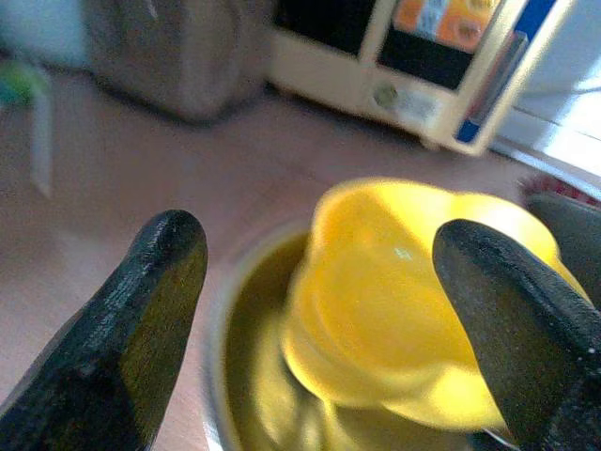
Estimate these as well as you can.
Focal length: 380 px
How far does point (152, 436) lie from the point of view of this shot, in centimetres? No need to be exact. 7 cm
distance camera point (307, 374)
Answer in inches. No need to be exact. 5 in
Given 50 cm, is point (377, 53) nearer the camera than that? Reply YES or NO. YES
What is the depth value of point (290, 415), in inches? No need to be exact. 5 in
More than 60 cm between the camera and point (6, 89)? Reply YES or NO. NO
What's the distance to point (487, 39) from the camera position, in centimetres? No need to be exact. 28 cm
